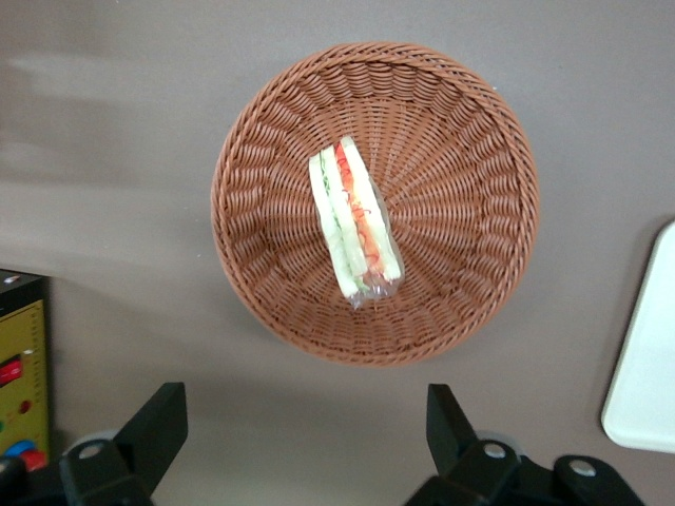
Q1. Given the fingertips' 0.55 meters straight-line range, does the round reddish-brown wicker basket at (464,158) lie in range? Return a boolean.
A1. True

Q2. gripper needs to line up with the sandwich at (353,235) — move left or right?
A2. Right.

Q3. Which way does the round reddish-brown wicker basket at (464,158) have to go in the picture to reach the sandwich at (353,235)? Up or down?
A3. Down.

